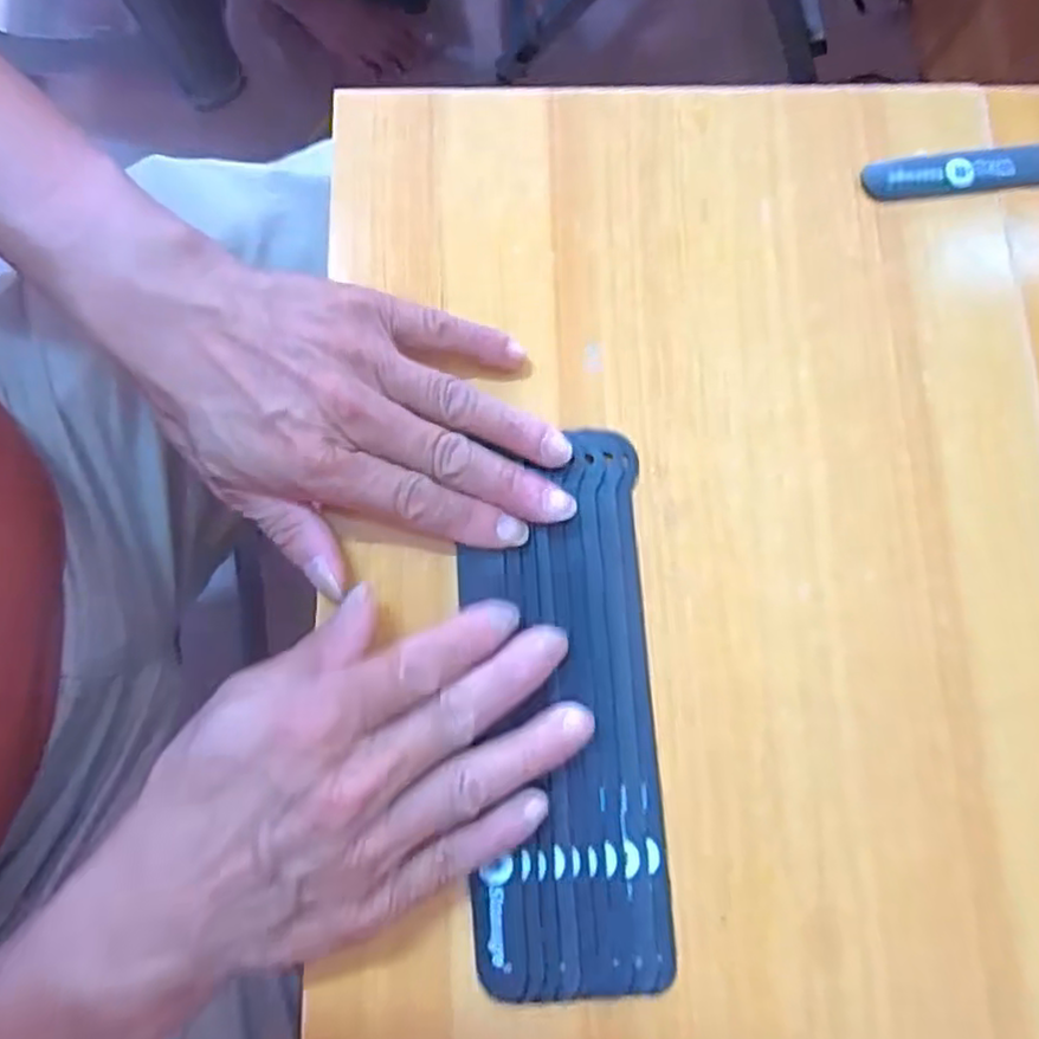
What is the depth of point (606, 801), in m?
0.294
